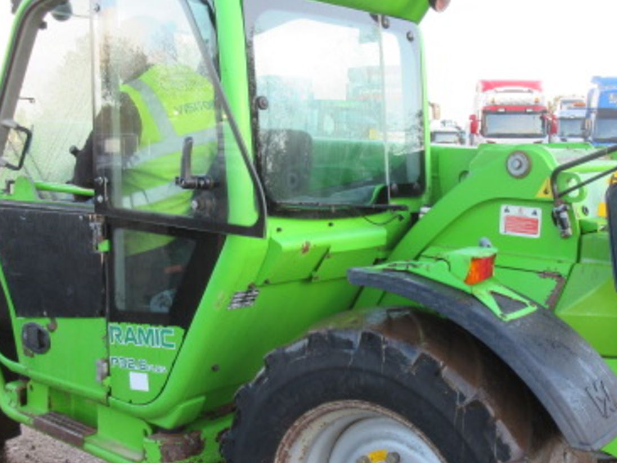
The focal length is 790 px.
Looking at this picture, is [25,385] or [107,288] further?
[25,385]

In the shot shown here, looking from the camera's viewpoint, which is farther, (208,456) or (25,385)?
(25,385)

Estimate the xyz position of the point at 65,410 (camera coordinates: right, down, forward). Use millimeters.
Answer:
(-1049, 778, 3482)

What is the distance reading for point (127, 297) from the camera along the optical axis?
3.01 m

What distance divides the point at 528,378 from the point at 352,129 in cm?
142

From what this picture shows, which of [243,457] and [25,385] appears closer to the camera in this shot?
[243,457]

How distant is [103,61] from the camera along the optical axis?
295 cm

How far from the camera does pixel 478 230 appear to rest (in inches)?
109

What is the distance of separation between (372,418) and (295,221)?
0.72m

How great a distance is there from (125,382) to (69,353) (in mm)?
357

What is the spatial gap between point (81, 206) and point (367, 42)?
4.26 ft

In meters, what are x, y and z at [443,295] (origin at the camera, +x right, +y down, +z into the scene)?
(0.39, 0.19, 2.26)

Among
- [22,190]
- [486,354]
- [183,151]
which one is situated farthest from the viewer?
[22,190]

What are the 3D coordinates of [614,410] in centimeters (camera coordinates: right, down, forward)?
(85, 50, 211)

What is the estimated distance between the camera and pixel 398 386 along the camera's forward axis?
2181 mm

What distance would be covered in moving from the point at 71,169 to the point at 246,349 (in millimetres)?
1200

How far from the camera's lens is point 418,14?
3396mm

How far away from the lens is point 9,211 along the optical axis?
342 centimetres

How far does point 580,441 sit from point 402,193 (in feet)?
5.10

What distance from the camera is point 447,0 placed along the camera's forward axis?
3.29 meters

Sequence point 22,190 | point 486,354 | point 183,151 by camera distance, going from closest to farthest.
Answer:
1. point 486,354
2. point 183,151
3. point 22,190

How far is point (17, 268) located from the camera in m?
3.42

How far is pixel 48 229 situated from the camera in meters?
3.23
